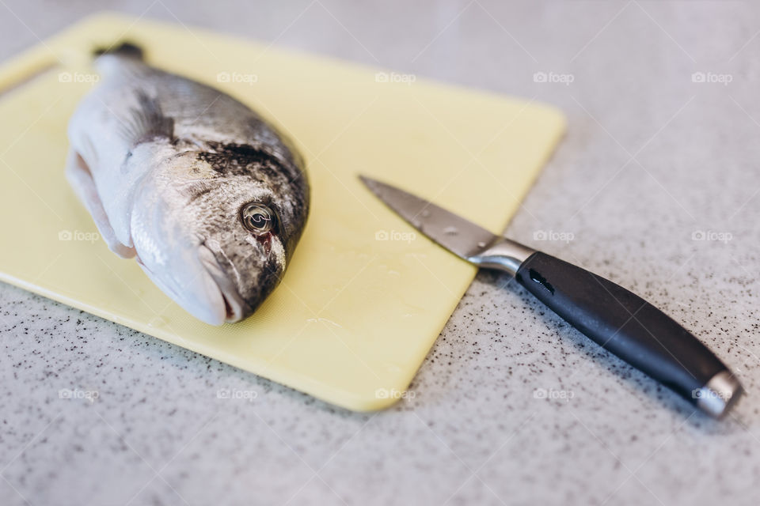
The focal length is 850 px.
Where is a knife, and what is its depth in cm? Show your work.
Pixel: (581, 302)
Endpoints: (362, 175), (739, 394)
Size in the image = √((739 - 362)² + (394 - 175)²) = 436 px
Actual size ≈ 18.5 cm
Distance from the camera = focal length × actual size / size in the image = 850 × 18.5 / 436 = 36.1 cm
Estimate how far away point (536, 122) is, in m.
0.506
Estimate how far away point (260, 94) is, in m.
0.535
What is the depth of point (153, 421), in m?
0.350
